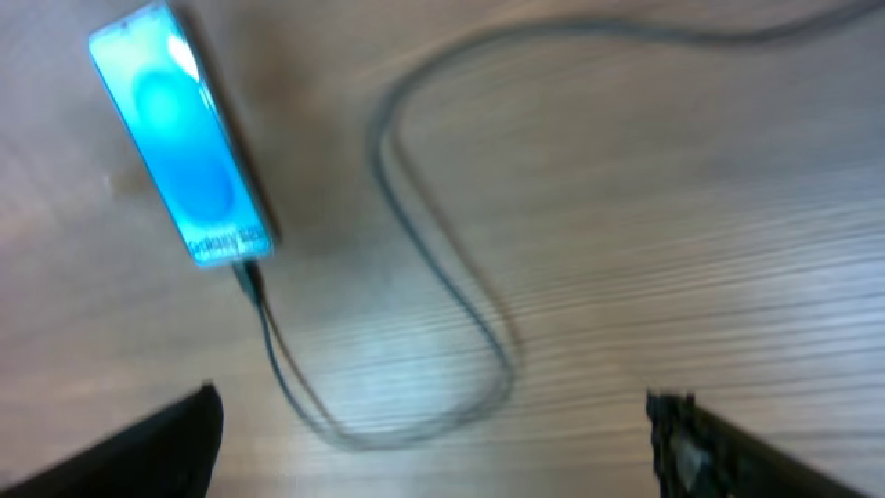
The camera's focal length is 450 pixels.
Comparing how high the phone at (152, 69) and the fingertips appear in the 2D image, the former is higher.
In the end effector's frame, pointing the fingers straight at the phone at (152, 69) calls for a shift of 16.0 cm to the left and 5.9 cm up.
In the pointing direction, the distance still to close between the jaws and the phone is 19.3 cm.
